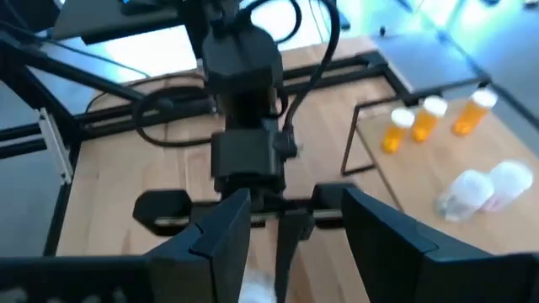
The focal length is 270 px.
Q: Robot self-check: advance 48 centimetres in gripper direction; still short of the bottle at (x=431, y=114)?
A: No.
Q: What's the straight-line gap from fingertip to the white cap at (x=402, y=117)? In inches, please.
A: 10
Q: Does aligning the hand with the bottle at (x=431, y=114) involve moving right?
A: Yes.
